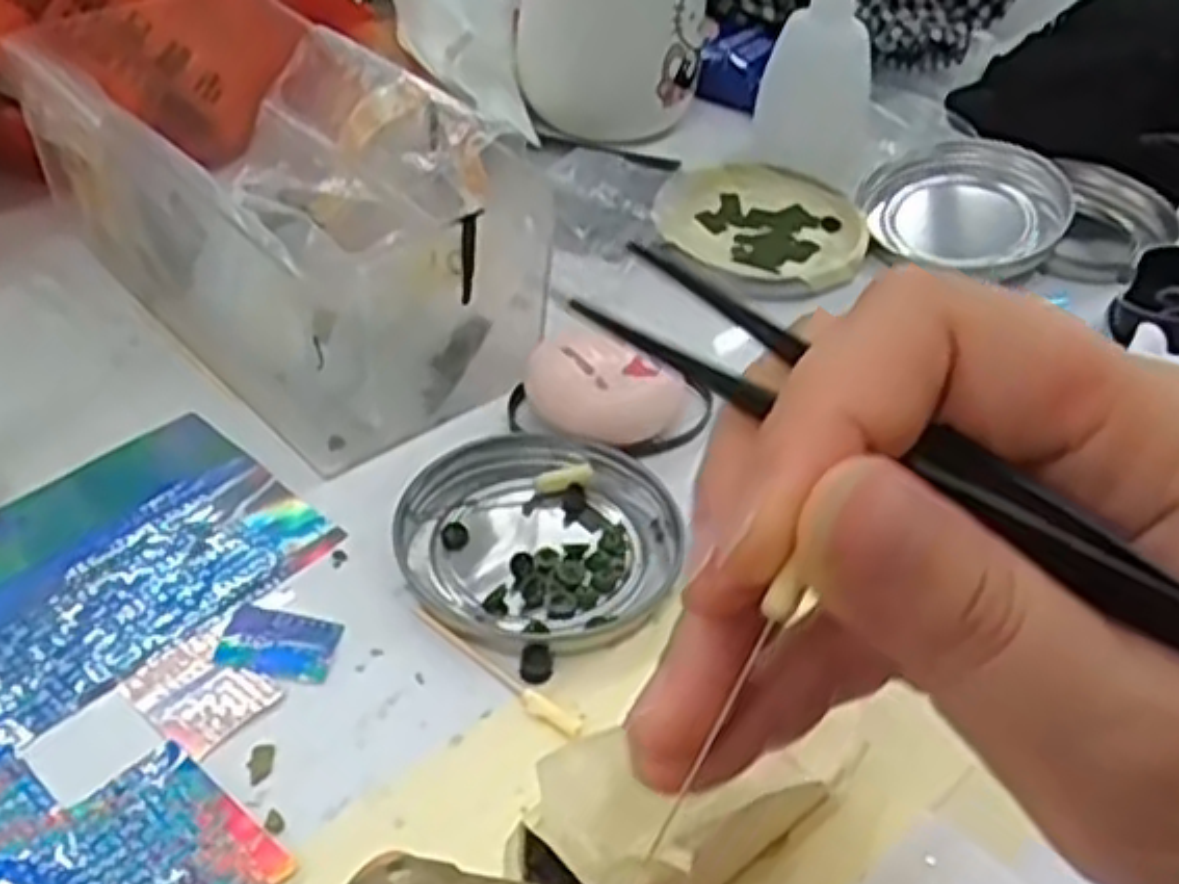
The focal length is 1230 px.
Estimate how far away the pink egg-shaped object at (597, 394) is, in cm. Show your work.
Edge pixels: (530, 356), (676, 427)
Real span ≈ 5.0 cm
Span in pixels = sqrt((676 - 530)^2 + (427 - 356)^2) = 162 px
Depth = focal length * real span / span in pixels = 1230 * 5.0 / 162 = 38.0 cm
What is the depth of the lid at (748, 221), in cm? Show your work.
Edge pixels: (668, 179), (856, 272)
Real span ≈ 8.0 cm
Span in pixels = sqrt((856 - 668)^2 + (272 - 179)^2) = 210 px
Depth = focal length * real span / span in pixels = 1230 * 8.0 / 210 = 46.9 cm
